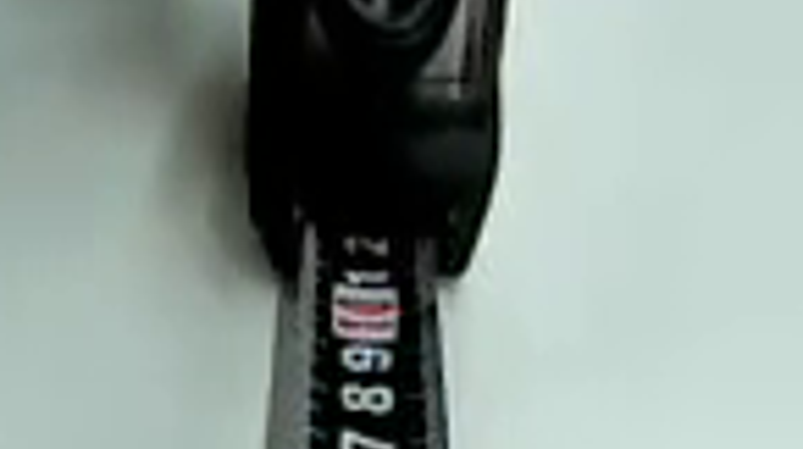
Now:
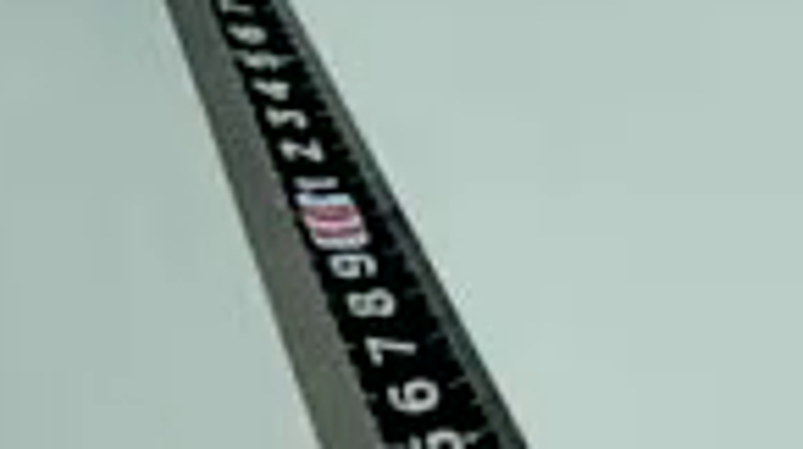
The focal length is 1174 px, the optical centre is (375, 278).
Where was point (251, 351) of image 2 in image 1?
out of view
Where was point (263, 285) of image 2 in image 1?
out of view
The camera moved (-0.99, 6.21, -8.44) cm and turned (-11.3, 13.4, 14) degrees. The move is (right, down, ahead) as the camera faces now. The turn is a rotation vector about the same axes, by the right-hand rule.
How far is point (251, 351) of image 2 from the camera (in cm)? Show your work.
In image 1: out of view, so can't triangulate
Estimated depth ≈ 19.8 cm
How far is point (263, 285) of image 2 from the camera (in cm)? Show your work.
In image 1: out of view, so can't triangulate
Estimated depth ≈ 20.7 cm
